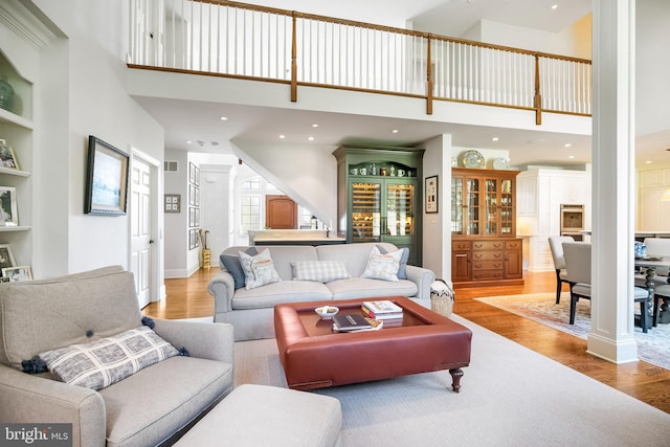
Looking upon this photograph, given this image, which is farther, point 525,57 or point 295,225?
point 295,225

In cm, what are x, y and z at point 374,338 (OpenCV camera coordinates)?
(23, 68, 183)

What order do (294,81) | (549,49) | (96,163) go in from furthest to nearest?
1. (549,49)
2. (294,81)
3. (96,163)

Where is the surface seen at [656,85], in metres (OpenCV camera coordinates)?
(4.81, -2.06, 4.61)

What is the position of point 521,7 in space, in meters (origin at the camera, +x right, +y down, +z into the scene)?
(3.28, -3.78, 5.41)

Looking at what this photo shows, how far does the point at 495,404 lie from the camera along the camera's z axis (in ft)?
6.24

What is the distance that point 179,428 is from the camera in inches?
50.2

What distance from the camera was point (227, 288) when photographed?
2.93m

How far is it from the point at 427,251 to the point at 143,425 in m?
4.94

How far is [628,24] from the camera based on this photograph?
2572 millimetres

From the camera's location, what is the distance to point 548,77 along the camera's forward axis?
17.3ft

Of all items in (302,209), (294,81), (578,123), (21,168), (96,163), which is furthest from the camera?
(302,209)

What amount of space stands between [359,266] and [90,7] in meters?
3.60

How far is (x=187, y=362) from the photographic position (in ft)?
5.14

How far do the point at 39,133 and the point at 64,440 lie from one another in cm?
234

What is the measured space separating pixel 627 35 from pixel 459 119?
194cm

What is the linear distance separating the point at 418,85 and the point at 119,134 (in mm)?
4929

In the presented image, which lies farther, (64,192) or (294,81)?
(294,81)

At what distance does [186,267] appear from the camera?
6242mm

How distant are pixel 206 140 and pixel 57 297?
4.52 meters

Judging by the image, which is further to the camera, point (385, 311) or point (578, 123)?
point (578, 123)

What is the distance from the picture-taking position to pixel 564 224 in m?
7.04

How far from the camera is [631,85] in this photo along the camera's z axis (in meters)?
2.57
